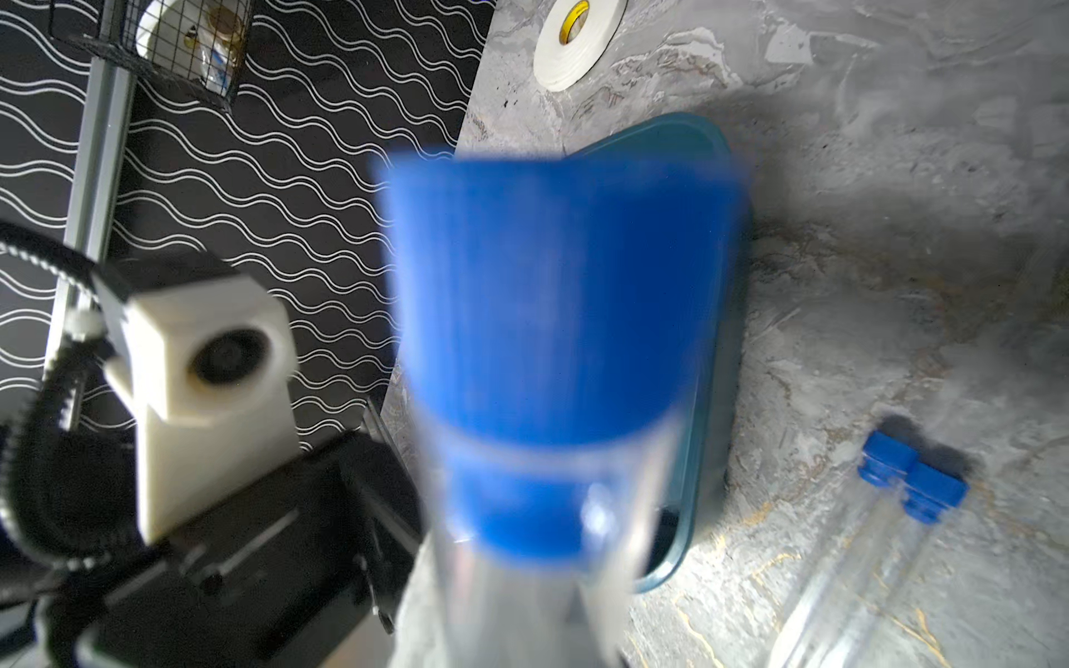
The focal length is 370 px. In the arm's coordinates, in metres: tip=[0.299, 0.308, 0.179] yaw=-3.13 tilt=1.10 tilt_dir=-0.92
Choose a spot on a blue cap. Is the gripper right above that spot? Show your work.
Blue cap: pixel (937, 490)
Spot straight below the gripper: (764, 505)
Gap right in the picture ≈ 0.066 m
Gap up in the picture ≈ 0.010 m
Picture right, in the arm's axes = (cos(yaw), sin(yaw)) = (cos(-3.13), sin(-3.13)) = (-1.000, -0.012)
Picture up, in the arm's axes = (-sin(yaw), cos(yaw)) = (0.012, -1.000)
Move = gap right × picture right + gap up × picture up = 0.066 × (-1.000, -0.012) + 0.010 × (0.012, -1.000) = (-0.066, -0.011) m
New position = tip + move = (0.299, 0.308) + (-0.066, -0.011) = (0.233, 0.297) m
Length of the move = √((-0.066)² + (-0.011)²) = 0.067 m
Lined up (within 0.02 m)? 0.067 ≥ 0.02, so no
